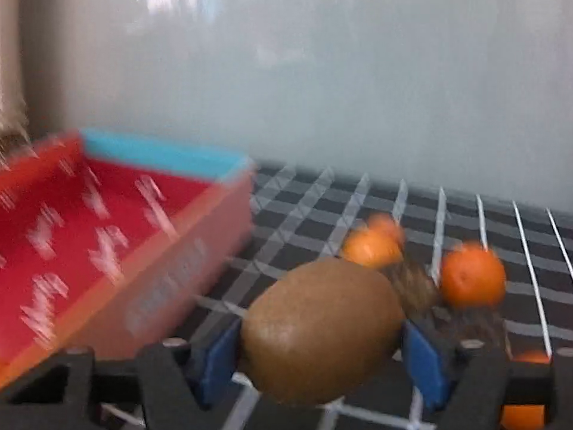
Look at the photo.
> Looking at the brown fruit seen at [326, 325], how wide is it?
about 0.048 m
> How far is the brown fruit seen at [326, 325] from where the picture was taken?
about 0.110 m
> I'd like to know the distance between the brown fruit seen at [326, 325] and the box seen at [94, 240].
about 0.254 m
